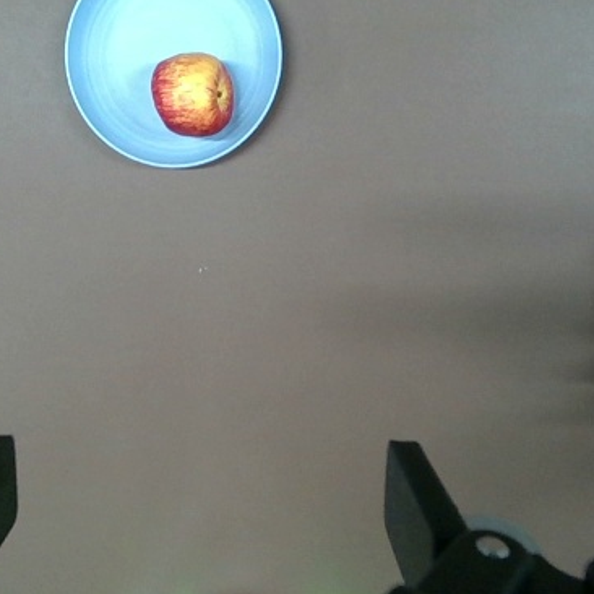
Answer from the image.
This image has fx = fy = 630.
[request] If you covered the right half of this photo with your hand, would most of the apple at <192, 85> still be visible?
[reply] Yes
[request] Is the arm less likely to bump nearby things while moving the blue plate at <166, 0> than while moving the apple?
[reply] No
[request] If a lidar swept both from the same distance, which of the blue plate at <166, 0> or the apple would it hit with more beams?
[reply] The blue plate
